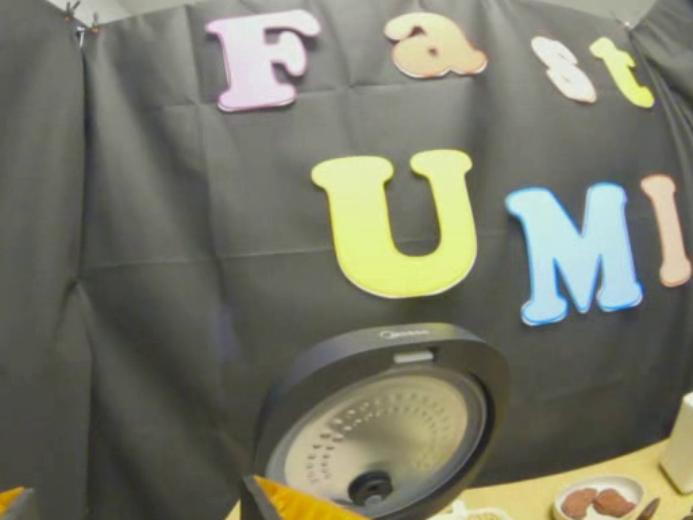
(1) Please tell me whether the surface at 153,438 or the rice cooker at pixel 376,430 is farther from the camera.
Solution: The surface at 153,438.
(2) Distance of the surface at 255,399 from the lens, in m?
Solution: 0.816 metres.
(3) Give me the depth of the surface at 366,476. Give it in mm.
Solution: 361 millimetres.
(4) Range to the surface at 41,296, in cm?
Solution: 70.4 centimetres.
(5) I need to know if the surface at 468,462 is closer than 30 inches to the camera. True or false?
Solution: True.
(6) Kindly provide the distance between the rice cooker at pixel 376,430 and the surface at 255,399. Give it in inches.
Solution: 20.8 inches.
